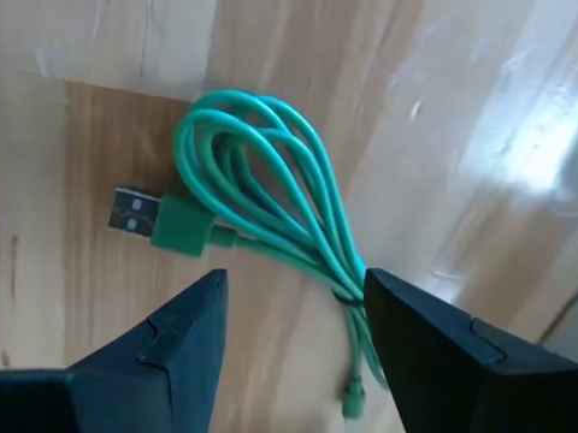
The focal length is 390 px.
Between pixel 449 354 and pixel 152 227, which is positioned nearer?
pixel 449 354

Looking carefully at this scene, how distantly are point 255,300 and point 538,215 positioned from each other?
12.6 cm

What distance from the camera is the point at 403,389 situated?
0.09 m

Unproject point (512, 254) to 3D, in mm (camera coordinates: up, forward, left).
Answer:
(-17, 183, -101)

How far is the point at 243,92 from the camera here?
100 millimetres

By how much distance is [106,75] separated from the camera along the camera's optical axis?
0.10 meters

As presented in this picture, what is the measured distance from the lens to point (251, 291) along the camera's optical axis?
149 millimetres

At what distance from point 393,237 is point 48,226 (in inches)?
4.75

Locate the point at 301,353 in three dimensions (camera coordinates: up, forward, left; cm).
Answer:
(-6.1, 17.5, -0.5)

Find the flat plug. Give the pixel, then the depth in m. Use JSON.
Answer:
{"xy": [131, 214], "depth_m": 0.111}

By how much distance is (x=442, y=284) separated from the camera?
0.586ft

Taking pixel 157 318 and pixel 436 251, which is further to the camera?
pixel 436 251

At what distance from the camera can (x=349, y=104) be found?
0.394 feet

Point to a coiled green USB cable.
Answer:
(270, 205)

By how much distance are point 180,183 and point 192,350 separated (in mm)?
60

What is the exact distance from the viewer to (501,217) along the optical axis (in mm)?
167

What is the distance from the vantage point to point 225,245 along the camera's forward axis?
0.404ft

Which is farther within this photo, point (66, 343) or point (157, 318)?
point (66, 343)

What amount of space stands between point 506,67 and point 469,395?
0.357 feet
